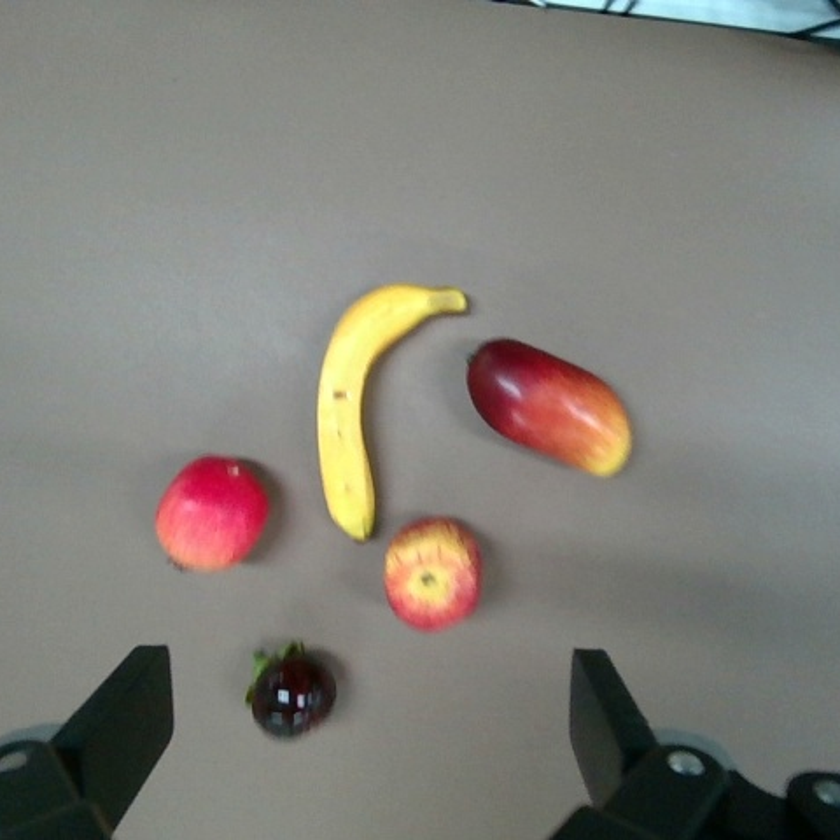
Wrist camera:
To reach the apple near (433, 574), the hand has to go right.
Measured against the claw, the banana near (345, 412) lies left.
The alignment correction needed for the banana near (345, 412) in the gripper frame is 37 millimeters left and 46 millimeters up.
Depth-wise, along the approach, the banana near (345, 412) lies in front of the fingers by 314 millimeters.
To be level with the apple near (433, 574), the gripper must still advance 275 millimeters.
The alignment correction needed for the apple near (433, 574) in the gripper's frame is 23 millimeters right and 58 millimeters down.
